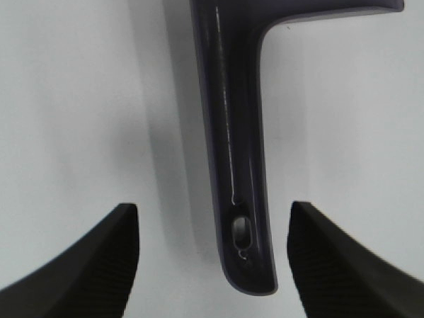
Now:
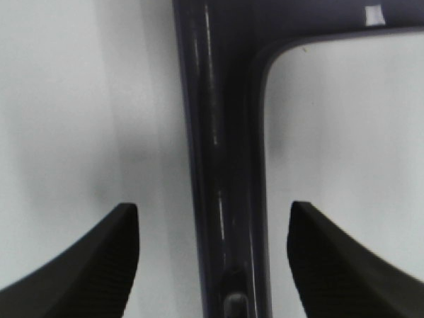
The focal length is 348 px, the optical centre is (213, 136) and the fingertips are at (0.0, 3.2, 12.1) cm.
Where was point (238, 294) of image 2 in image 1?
[242, 217]
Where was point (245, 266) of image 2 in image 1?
[247, 199]
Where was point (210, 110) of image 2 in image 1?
[220, 77]
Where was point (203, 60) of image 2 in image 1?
[212, 35]
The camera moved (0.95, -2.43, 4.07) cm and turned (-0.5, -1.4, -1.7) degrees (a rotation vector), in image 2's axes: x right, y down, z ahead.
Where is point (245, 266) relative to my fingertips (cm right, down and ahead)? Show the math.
Match in image 1: (247, 199)
Lens distortion: small
With the camera's turn undone = (247, 199) rotated by (0.5, 1.4, 1.7) degrees = (254, 197)
Shift in y = 197 - 266 = -69 px
Pixels from centre = 197 - 136 = 61 px
Depth = (focal length * move down - pixels from centre * move ahead) / shift = (348 * (-2.43) - 61 * 4.07) / (-69) = (-845.64 - 248.27) / (-69) = -1093.91 / (-69) = 15.9 cm
Right of the camera = (x - centre x) * depth / focal length = (245 - 213) * 15.9 / 348 = 1.5 cm
Down from the camera = (y - centre y) * depth / focal length = (266 - 136) * 15.9 / 348 = 5.9 cm
Offset = (right, down, depth) - fingertips = (1.5, 5.9, 15.9) - (0.0, 3.2, 12.1) = (1.5, 2.7, 3.8) cm
Between the fingers? no
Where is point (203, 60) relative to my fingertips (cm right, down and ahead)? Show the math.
Match in image 1: (212, 35)
Lens distortion: small
With the camera's turn undone = (212, 35) rotated by (0.5, 1.4, 1.7) degrees = (224, 32)
Shift in y = 32 - 60 = -28 px
Pixels from centre = 32 - 136 = -104 px
Depth = (focal length * move down - pixels from centre * move ahead) / shift = (348 * (-2.43) - (-104) * 4.07) / (-28) = (-845.64 - (-423.28)) / (-28) = -422.36 / (-28) = 15.1 cm
Right of the camera = (x - centre x) * depth / focal length = (203 - 213) * 15.1 / 348 = -0.4 cm
Down from the camera = (y - centre y) * depth / focal length = (60 - 136) * 15.1 / 348 = -3.3 cm
Offset = (right, down, depth) - fingertips = (-0.4, -3.3, 15.1) - (0.0, 3.2, 12.1) = (-0.4, -6.5, 3.0) cm
Between the fingers? no
